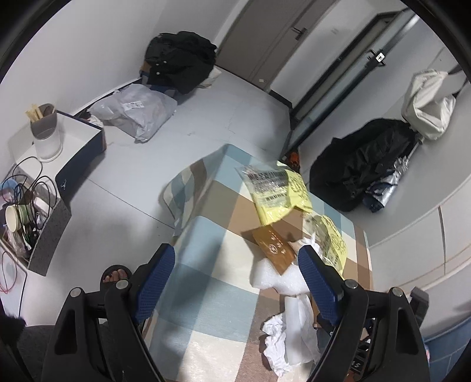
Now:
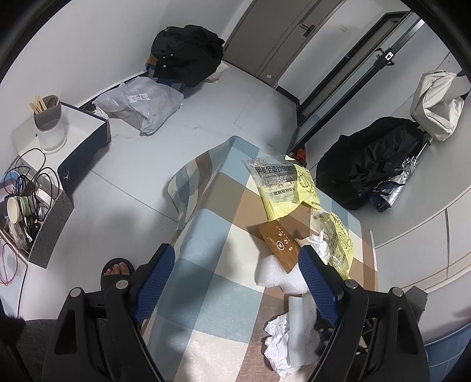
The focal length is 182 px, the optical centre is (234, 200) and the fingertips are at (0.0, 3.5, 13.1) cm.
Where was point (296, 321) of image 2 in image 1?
[293, 320]
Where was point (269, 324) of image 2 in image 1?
[266, 324]
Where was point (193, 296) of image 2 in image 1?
[191, 298]
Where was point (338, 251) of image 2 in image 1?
[331, 252]
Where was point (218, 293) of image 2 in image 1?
[215, 295]
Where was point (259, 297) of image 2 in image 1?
[255, 298]
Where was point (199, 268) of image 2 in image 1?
[196, 272]
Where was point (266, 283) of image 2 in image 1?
[261, 285]
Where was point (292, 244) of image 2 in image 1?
[284, 247]
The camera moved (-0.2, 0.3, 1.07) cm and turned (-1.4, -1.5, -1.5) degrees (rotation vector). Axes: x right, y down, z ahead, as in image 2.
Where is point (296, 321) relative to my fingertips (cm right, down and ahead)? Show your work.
Match in image 1: (293, 320)
Lens distortion: too large to triangulate
Depth ≈ 16.9 cm
Right of the camera ≈ 7.3 cm
Down from the camera ≈ 14.2 cm
From the fingertips = (right, down, depth) - fingertips = (7.3, 14.2, 16.9) - (0.0, 3.5, 13.1) = (7.3, 10.7, 3.8) cm
Between the fingers? no
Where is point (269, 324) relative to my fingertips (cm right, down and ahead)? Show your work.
Match in image 1: (266, 324)
Lens distortion: too large to triangulate
Depth ≈ 16.2 cm
Right of the camera ≈ 3.8 cm
Down from the camera ≈ 13.6 cm
From the fingertips = (right, down, depth) - fingertips = (3.8, 13.6, 16.2) - (0.0, 3.5, 13.1) = (3.8, 10.1, 3.1) cm
Between the fingers? no
